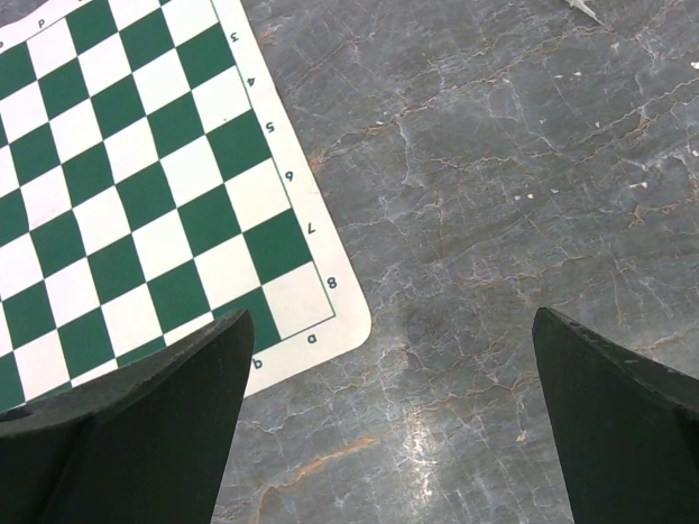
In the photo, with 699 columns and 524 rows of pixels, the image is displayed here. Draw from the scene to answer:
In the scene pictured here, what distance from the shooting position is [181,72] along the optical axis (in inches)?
13.76

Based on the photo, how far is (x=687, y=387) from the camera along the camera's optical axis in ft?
0.267

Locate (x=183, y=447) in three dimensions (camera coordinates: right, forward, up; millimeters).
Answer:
(-34, 104, -38)

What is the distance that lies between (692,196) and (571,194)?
0.062 metres

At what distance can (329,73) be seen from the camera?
317 mm

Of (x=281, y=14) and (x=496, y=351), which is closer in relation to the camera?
(x=496, y=351)

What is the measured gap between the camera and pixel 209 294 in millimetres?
317

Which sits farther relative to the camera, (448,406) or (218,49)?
(218,49)

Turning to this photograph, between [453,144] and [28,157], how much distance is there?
310mm

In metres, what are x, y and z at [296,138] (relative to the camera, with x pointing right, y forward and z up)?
(-0.033, 0.316, 0.079)

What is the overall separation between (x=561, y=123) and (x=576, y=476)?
0.703ft

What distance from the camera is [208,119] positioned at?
33.7 centimetres

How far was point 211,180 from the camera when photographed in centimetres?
32.9

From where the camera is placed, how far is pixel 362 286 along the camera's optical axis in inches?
11.39

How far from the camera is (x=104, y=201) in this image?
35.2cm

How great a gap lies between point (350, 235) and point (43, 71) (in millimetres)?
277

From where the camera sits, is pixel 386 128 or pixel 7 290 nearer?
pixel 386 128
